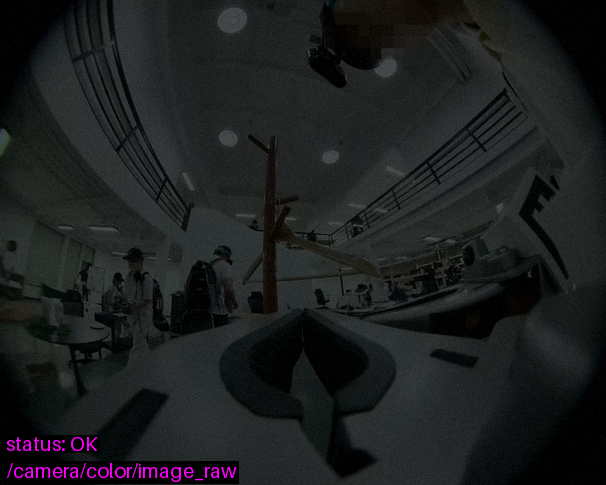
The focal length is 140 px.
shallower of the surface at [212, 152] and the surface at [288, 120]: surface at [288, 120]
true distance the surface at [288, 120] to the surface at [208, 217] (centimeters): 381
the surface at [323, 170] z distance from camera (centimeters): 434
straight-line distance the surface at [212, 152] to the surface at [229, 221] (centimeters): 233
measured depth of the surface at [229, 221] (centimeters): 454
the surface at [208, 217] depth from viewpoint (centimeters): 426
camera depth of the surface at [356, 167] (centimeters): 420
